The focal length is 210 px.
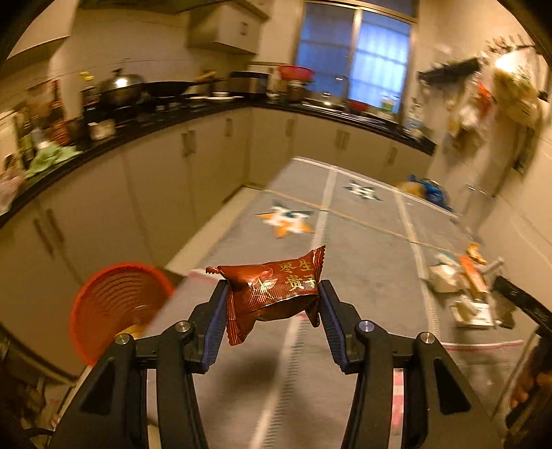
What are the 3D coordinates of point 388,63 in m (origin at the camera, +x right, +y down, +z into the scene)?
(1.057, -1.528, 1.374)

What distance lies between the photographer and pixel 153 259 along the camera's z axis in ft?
3.11

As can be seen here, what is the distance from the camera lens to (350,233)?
1.219ft

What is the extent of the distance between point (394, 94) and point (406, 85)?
0.17m

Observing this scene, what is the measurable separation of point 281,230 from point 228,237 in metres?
0.09

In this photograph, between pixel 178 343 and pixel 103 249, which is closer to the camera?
pixel 178 343

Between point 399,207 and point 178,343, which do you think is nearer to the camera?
point 178,343

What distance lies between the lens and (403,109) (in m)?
1.45

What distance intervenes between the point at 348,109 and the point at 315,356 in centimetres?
190.0

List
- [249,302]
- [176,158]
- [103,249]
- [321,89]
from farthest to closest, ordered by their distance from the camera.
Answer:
[321,89]
[176,158]
[103,249]
[249,302]

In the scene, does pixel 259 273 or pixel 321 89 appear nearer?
pixel 259 273

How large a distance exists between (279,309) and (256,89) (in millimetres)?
1641

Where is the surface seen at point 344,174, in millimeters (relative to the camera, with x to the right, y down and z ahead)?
(200, -148, 593)

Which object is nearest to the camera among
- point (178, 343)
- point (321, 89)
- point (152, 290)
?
point (178, 343)

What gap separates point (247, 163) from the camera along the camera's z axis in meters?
1.72

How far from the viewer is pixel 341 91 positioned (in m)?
1.62

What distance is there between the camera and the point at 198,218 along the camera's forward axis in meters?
1.28

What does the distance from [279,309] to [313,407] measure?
5.45 inches

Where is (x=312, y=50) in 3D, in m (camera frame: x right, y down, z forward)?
(0.350, -1.670, 1.520)

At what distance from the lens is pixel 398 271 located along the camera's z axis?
31.0cm

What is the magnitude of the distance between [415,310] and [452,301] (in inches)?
4.18

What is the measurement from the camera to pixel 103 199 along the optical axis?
57.4 centimetres

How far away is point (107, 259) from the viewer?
0.65m
